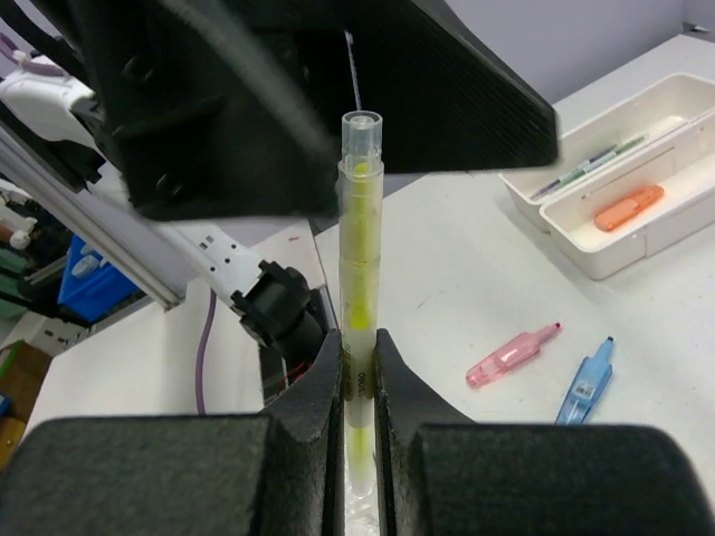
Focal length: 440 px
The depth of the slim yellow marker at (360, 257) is 9.9 cm.
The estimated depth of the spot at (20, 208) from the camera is 125.5 cm.
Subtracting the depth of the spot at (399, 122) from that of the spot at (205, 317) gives 61.1 cm.
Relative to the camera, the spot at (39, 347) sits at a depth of 223.5 cm.
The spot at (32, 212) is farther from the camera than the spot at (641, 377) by 87.1 cm.
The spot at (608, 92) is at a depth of 69.6 cm.
